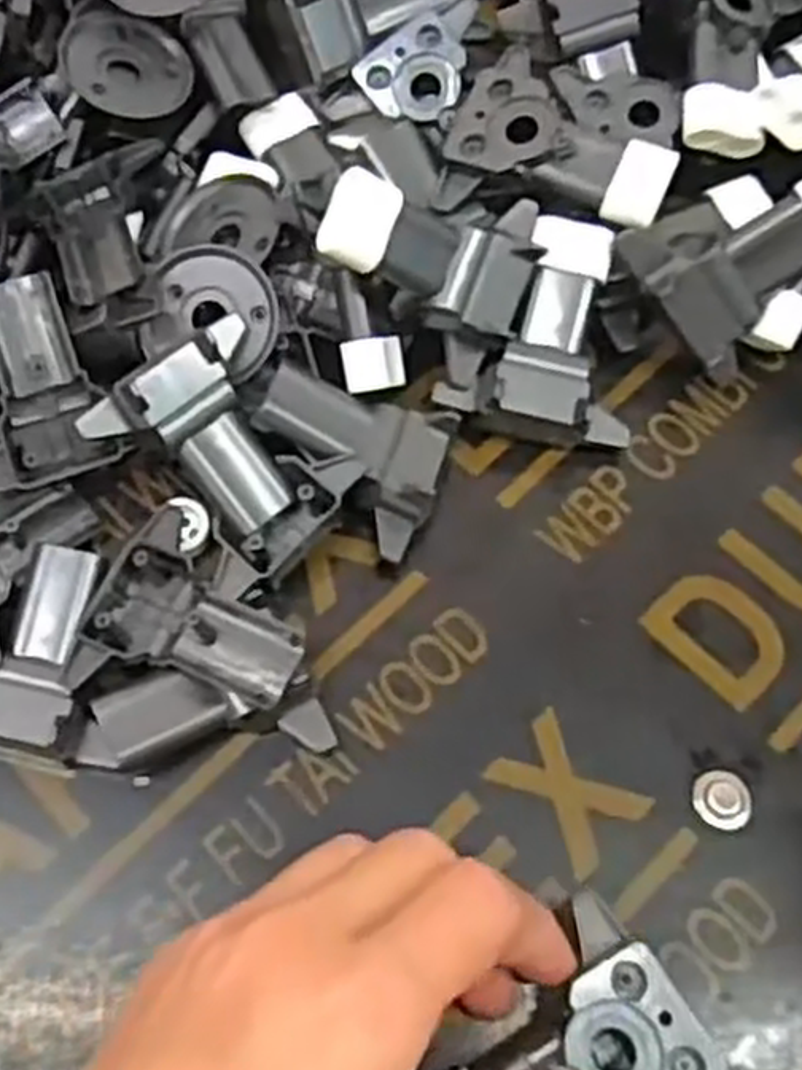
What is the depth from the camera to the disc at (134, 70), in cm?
37.1
